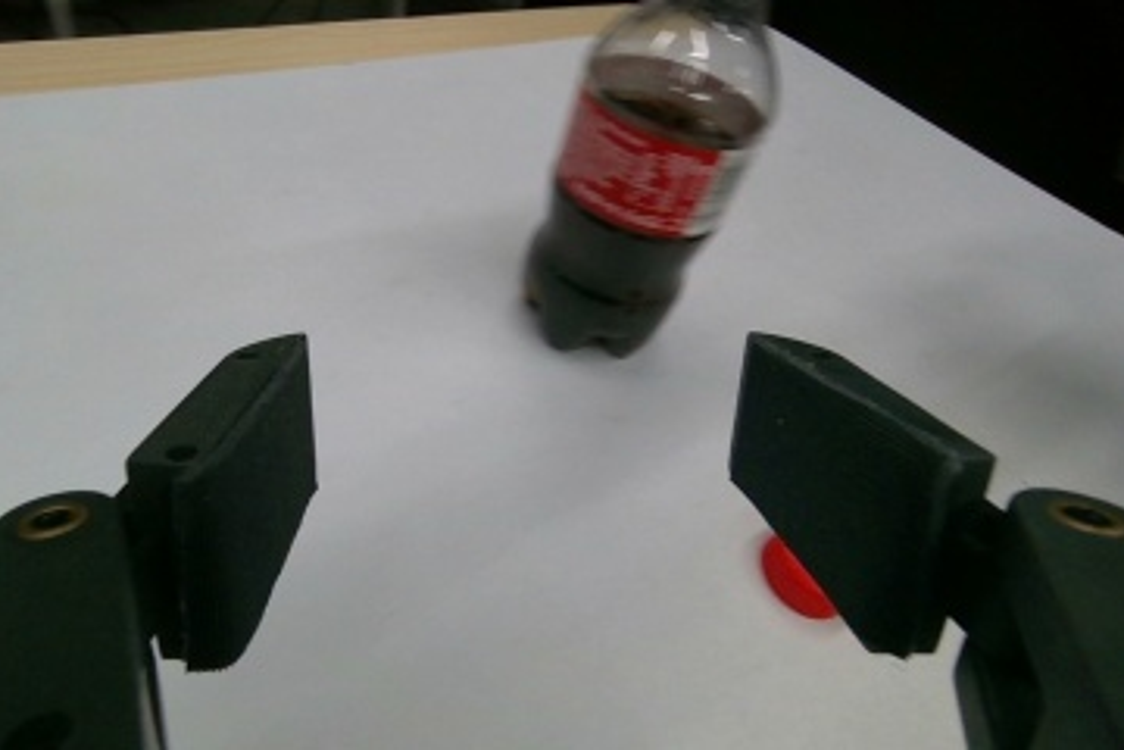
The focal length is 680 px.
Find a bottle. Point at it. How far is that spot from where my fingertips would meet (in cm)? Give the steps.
Where the fingertips would meet: at (541, 387), depth: about 11.2 cm
Bottle: at (675, 95), depth: about 21.1 cm
Ahead = object depth - fingertip depth = 21.1 - 11.2 = 9.9 cm
Right of the fingertips: about 5.1 cm
Down from the fingertips: about -8.9 cm
Distance = sqrt(ahead^2 + right^2 + down^2) = sqrt(9.9^2 + 5.1^2 + (-8.9)^2) = 14.3 cm
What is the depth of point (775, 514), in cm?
9.8
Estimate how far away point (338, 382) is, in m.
0.242
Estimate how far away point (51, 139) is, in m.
0.298
